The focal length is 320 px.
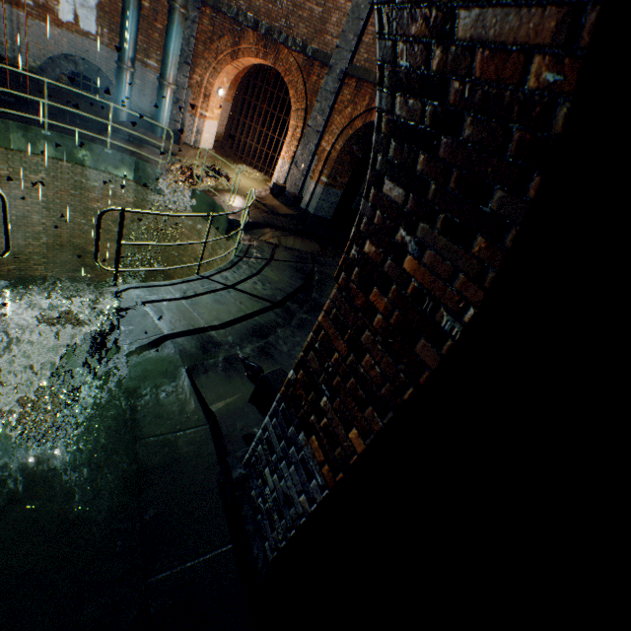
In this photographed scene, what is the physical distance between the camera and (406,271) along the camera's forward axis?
145 cm

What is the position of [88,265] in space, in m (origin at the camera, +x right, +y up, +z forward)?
(-8.38, 1.84, 11.63)

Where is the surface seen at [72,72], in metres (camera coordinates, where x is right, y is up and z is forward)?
(-8.13, 8.13, 10.55)

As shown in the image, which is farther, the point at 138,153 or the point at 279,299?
the point at 138,153

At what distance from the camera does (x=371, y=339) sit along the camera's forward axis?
67.8 inches

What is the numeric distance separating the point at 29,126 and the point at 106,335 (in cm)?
810

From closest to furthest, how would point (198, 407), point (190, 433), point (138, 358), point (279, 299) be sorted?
1. point (190, 433)
2. point (198, 407)
3. point (138, 358)
4. point (279, 299)

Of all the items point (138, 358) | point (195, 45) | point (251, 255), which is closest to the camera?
point (138, 358)

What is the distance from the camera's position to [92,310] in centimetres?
1272

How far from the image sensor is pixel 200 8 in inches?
408

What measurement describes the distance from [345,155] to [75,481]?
11.0 metres

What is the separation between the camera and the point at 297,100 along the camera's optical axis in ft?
35.9

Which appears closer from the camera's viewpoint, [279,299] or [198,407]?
[198,407]

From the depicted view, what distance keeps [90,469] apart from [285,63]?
12718mm

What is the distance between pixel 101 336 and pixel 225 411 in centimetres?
231

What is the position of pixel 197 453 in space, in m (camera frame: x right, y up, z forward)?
(-1.24, -1.45, 3.32)

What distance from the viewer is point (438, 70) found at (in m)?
0.98

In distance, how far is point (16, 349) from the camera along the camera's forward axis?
12.1 feet

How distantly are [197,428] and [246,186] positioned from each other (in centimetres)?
1185

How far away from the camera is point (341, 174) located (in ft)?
36.7

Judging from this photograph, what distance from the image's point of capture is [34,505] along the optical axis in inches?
103

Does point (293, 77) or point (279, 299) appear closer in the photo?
point (279, 299)

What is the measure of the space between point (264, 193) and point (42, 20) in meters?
8.05
